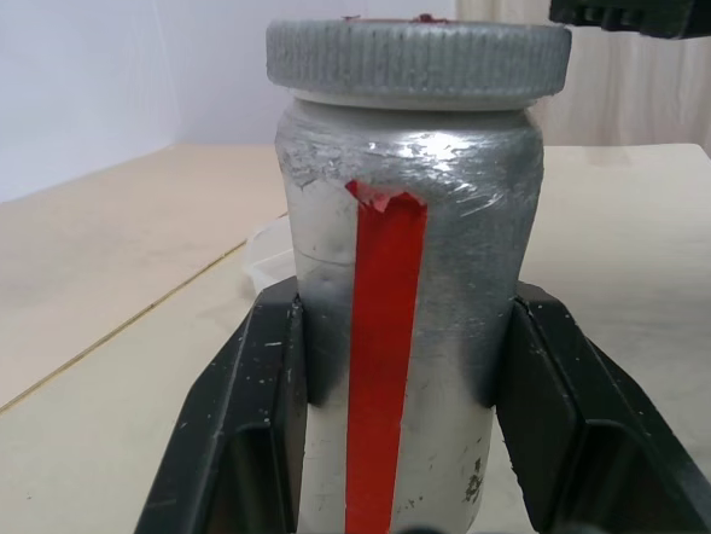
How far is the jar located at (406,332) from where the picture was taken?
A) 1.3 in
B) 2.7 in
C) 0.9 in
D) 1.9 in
B
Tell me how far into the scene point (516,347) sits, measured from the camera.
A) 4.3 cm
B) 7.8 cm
B
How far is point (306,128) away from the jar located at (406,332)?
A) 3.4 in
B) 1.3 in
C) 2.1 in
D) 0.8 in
B
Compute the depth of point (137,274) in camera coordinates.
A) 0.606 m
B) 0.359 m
B
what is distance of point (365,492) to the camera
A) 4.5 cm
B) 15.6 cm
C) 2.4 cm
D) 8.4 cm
D
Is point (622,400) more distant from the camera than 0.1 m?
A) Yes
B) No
B
